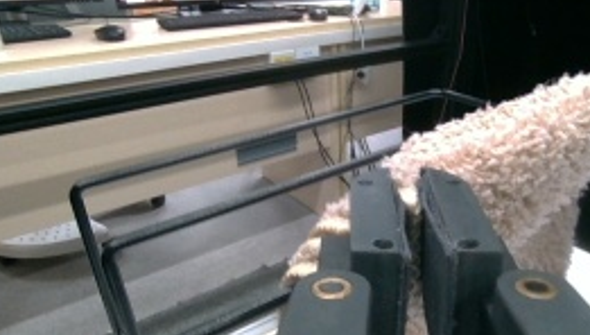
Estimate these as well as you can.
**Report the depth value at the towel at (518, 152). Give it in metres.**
about 0.140m

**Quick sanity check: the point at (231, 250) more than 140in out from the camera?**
no

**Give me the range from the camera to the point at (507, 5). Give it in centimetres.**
about 134.6cm

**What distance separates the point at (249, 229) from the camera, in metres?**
about 1.823m

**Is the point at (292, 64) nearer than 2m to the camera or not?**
yes

